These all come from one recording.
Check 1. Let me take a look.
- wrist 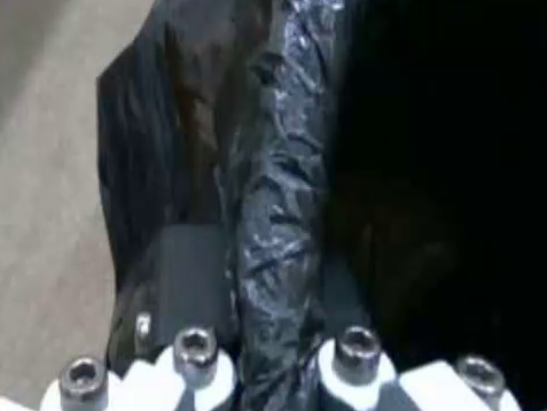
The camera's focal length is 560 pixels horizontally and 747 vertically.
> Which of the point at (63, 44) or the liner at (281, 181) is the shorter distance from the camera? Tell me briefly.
That would be the liner at (281, 181).
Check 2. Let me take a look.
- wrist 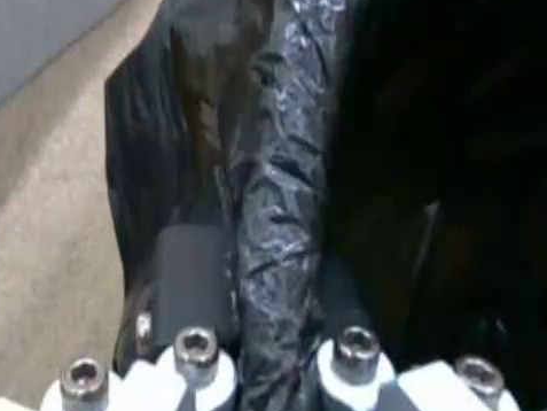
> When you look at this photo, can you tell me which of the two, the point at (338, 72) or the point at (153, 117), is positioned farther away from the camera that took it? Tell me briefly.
The point at (153, 117) is deeper.
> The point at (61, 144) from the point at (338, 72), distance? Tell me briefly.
That's roughly 22.1 inches.
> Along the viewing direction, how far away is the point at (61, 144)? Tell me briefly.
Approximately 24.3 inches.
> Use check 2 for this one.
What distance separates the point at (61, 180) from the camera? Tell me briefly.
The point at (61, 180) sits about 23.3 inches away.
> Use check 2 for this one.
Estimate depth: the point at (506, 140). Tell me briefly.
I'd estimate 8.5 inches.
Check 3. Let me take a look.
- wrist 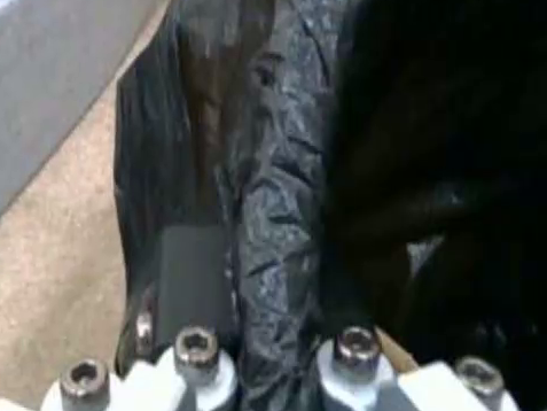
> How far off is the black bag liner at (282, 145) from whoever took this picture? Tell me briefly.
That's 4.3 inches.
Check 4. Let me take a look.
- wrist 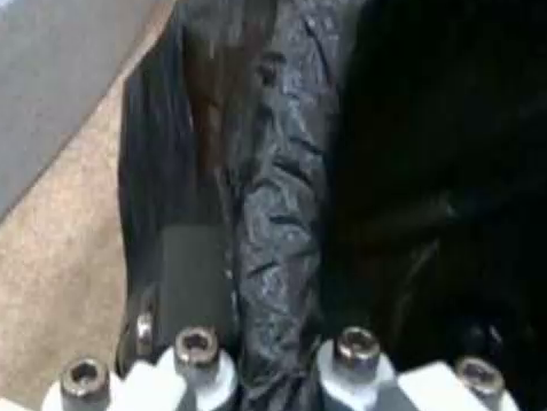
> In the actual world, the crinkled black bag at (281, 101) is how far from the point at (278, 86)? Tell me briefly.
Straight line: 0.1 inches.
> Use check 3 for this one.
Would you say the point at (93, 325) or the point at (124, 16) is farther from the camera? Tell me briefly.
The farther one is the point at (124, 16).
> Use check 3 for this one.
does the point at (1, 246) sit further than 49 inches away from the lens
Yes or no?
No
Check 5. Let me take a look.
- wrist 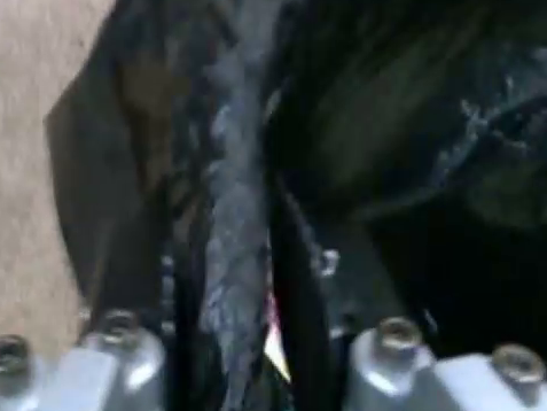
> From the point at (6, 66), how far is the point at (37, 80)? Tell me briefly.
They're about 0.9 inches apart.
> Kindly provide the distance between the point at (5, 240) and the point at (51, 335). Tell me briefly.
Estimated: 2.1 inches.
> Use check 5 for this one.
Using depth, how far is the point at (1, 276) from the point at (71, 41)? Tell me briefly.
About 5.5 inches.
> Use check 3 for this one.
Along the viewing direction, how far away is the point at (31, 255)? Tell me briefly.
The depth is 22.0 inches.
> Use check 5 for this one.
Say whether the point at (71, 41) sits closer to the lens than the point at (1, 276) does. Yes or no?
No
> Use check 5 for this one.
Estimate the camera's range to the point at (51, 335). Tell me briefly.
13.1 inches from the camera.
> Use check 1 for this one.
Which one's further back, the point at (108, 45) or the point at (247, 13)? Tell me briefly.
I think the point at (108, 45).
